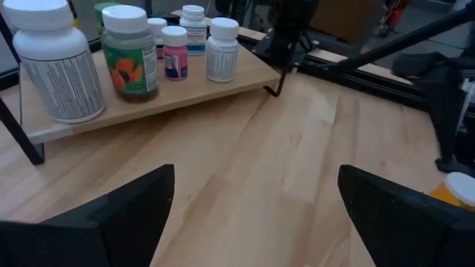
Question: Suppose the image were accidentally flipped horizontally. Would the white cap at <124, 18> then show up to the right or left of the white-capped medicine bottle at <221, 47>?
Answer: Right.

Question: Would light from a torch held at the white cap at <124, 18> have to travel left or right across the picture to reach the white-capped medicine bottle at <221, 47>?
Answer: Right.

